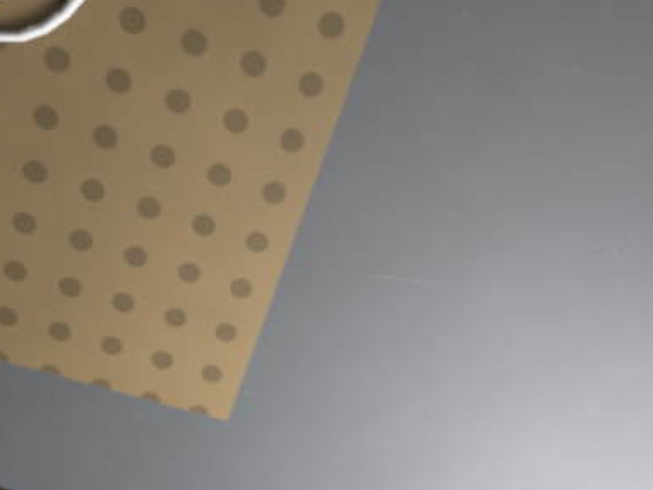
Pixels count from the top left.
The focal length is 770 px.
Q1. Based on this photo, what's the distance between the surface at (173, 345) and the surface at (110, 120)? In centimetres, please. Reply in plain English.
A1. I get 10 cm.

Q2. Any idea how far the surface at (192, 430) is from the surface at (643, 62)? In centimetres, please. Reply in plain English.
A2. My estimate is 26 cm.

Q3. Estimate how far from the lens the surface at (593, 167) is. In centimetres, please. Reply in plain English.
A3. That's 32 cm.

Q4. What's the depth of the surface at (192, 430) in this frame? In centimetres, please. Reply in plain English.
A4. Depth: 37 cm.

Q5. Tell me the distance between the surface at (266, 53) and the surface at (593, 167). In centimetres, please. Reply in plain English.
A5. approx 14 cm

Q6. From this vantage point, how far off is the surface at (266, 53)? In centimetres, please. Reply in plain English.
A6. The surface at (266, 53) sits about 30 cm away.

